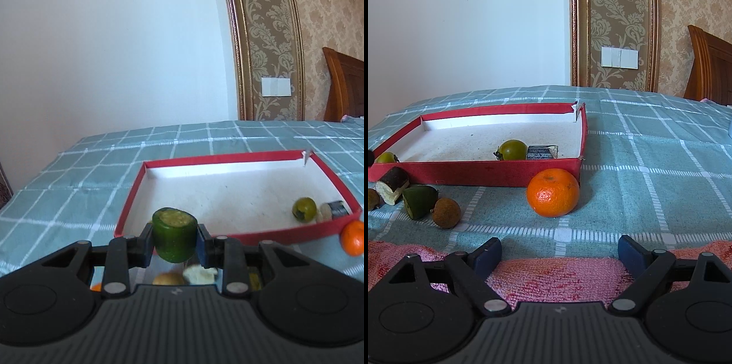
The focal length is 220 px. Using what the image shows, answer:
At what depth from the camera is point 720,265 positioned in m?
0.065

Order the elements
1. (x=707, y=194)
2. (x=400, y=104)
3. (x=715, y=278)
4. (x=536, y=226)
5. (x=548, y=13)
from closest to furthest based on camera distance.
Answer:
(x=715, y=278)
(x=536, y=226)
(x=707, y=194)
(x=548, y=13)
(x=400, y=104)

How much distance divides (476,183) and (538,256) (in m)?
0.113

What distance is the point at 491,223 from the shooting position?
0.614 ft

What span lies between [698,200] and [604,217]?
0.371ft

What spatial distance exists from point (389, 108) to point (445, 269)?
1.120m

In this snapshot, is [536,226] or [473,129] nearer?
[536,226]

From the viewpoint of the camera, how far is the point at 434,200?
0.656 feet

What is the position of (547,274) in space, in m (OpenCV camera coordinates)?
(-0.002, 0.058, 0.128)

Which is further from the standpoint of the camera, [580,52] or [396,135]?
[580,52]

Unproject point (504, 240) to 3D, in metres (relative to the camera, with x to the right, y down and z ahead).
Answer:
(-0.036, 0.046, 0.167)

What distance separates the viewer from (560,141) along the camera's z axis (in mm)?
308

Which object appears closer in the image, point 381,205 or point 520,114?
point 381,205

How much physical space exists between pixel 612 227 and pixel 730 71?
4.373 feet

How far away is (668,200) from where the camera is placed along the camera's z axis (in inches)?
7.80

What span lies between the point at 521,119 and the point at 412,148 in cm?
20.2

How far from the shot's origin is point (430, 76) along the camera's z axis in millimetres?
793

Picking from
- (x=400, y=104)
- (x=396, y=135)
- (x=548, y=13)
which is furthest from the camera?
(x=400, y=104)

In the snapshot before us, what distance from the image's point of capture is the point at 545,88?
62.6 centimetres

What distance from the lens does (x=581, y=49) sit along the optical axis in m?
0.755

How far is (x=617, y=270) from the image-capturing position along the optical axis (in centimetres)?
12.6

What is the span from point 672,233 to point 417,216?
236 mm

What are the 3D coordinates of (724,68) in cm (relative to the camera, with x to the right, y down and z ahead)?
(93.9, -64.1, 78.3)
